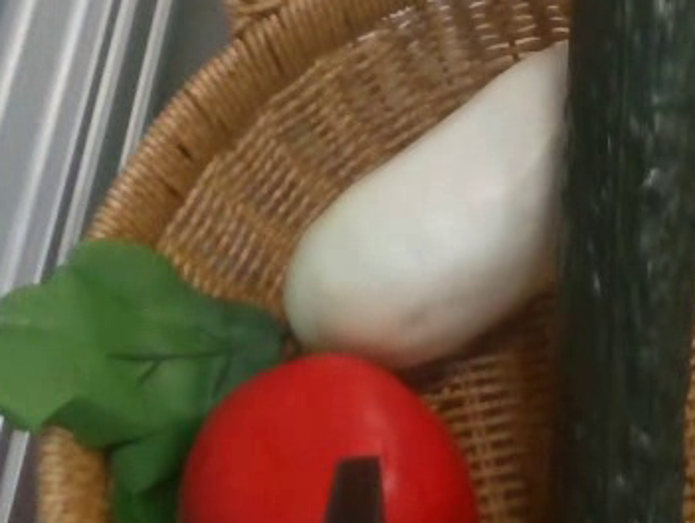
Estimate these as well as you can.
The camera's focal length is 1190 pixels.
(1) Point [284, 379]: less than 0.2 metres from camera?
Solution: no
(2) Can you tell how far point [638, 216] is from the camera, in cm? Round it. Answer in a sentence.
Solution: Measured from the camera, point [638, 216] is 29 centimetres away.
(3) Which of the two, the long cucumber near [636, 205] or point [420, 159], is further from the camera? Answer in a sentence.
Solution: Of the long cucumber near [636, 205] and point [420, 159], the camera is farther from point [420, 159].
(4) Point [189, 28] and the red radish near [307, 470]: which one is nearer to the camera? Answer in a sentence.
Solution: In the comparison between point [189, 28] and the red radish near [307, 470], the closer to the camera is the red radish near [307, 470].
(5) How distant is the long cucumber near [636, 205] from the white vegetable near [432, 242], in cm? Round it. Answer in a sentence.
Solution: The white vegetable near [432, 242] and the long cucumber near [636, 205] are 6 centimetres apart.
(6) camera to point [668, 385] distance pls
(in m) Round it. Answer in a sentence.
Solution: Point [668, 385] appears at a camera distance of 0.29 metres.
